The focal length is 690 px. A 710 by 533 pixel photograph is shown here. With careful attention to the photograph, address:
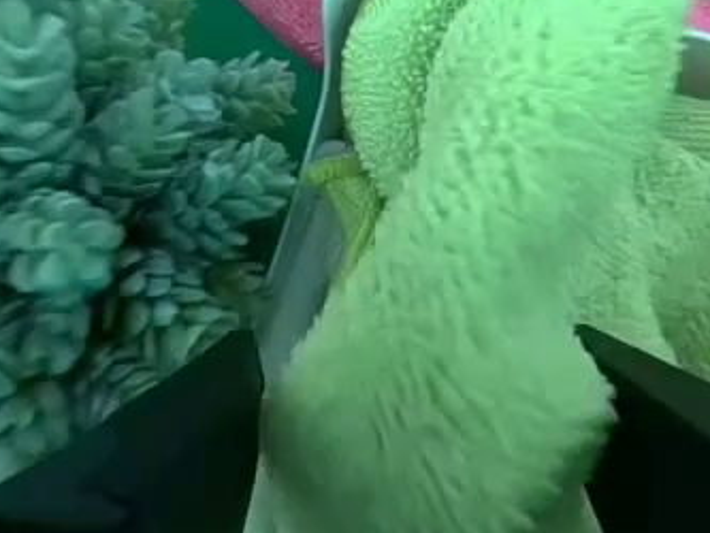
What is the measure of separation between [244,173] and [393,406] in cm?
7.0

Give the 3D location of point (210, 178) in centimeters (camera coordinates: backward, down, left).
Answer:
(-13.7, -1.8, 2.9)

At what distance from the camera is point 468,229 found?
8.2cm

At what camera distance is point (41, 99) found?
0.116 metres

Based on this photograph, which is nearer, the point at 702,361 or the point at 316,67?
the point at 702,361

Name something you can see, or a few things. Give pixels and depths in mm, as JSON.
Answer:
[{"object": "lime green towel", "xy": [480, 276], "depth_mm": 81}]

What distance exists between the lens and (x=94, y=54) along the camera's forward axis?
13.9 centimetres

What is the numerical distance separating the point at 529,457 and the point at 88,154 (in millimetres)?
96

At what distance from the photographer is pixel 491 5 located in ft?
0.328

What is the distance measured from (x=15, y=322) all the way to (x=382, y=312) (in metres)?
0.076

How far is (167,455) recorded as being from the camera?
6.7 cm

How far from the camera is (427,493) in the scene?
0.082m

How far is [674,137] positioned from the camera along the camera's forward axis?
0.557 ft

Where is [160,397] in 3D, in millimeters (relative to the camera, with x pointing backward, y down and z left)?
(-80, 15, 22)

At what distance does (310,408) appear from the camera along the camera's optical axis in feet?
0.290

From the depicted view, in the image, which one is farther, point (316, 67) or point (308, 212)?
point (316, 67)

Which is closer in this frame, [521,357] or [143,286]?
[521,357]

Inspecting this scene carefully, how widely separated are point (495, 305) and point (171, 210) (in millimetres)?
81
